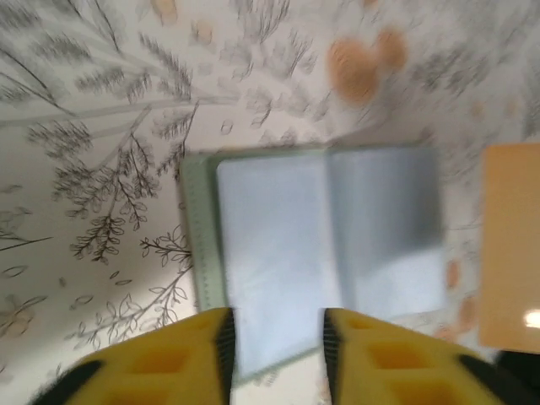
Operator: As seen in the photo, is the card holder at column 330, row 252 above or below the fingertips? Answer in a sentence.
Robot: In the photo, the card holder at column 330, row 252 is above the fingertips.
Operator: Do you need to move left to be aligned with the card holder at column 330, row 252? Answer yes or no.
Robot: No
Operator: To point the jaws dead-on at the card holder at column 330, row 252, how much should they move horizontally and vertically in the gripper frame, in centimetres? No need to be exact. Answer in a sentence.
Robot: Move the gripper 3 cm to the right and 3 cm down.
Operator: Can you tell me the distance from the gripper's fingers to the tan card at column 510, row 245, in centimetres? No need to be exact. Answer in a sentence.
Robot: From the fingertips, the distance to the tan card at column 510, row 245 comes to 10 cm.
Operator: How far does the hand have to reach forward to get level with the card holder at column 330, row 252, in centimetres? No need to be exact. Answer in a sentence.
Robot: The fingertips would draw even with the card holder at column 330, row 252 after a forward move of 7 cm.
